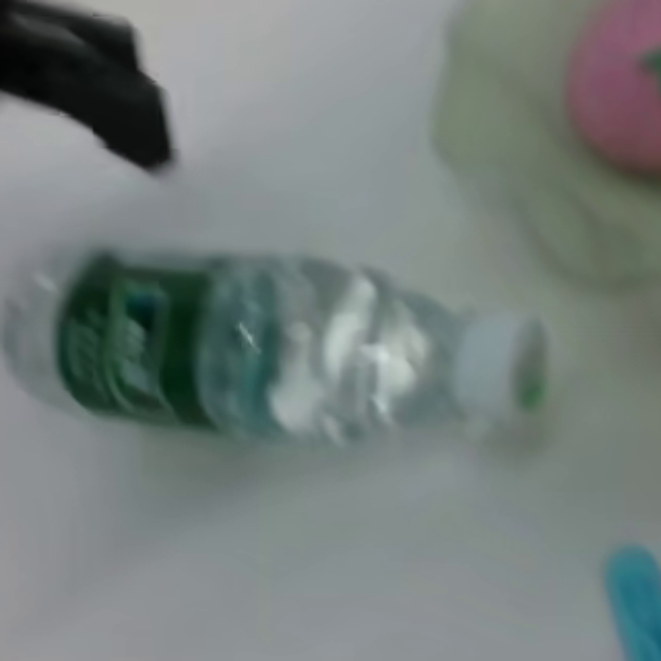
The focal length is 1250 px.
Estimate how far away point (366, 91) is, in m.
0.516
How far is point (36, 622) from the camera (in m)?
0.391
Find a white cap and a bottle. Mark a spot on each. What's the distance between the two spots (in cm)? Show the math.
White cap: pixel (498, 385), depth ≈ 34.6 cm
Bottle: pixel (238, 348), depth ≈ 36.9 cm
Gap in the image plane ≈ 7.7 cm
Depth gap = 36.9 - 34.6 = 2.3 cm
Straight-line distance = √(gap in the image plane² + depth gap²) = √(7.7² + 2.3²) = 8.0 cm
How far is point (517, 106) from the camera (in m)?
0.421
